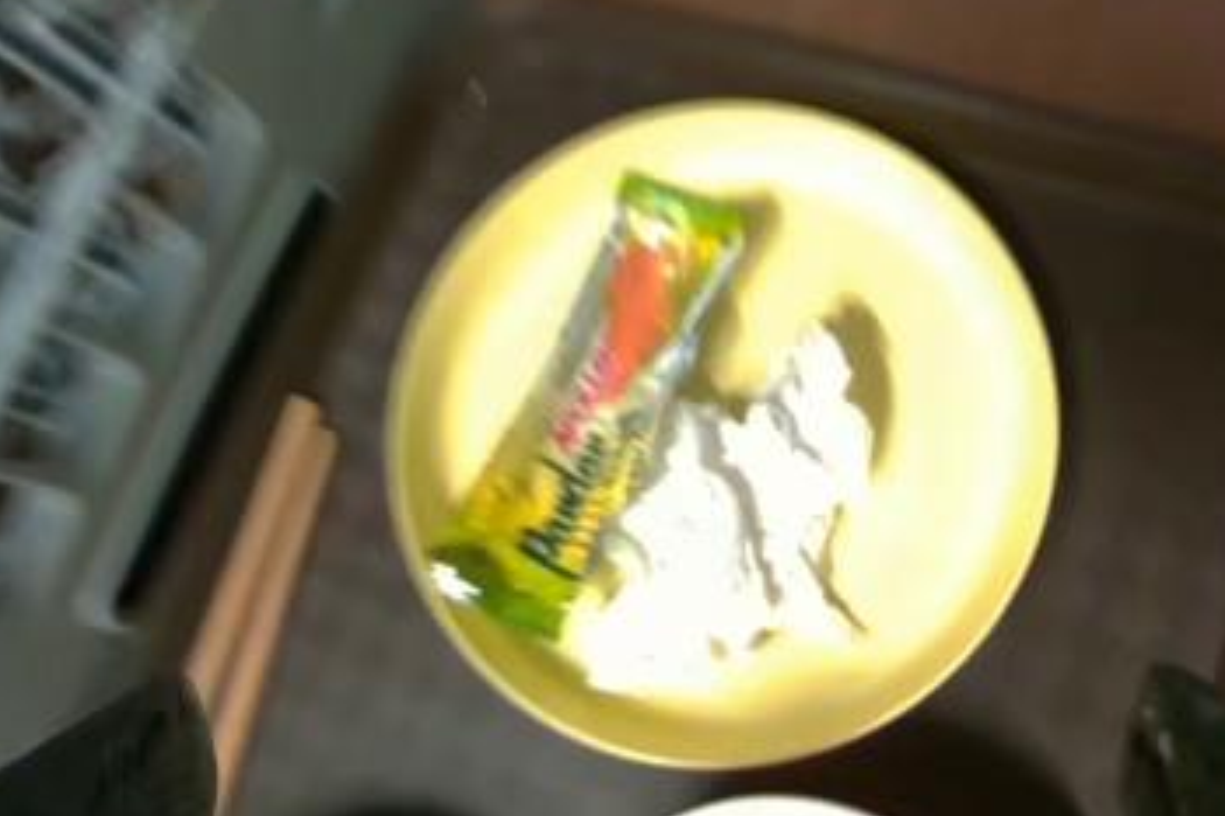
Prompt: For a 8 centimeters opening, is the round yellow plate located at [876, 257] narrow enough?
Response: Nope.

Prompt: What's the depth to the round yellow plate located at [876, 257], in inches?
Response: 12.7 inches.

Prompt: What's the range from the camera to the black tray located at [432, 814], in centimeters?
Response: 32.5 centimeters.

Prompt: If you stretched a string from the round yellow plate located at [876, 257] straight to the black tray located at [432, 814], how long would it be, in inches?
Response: 8.0 inches.

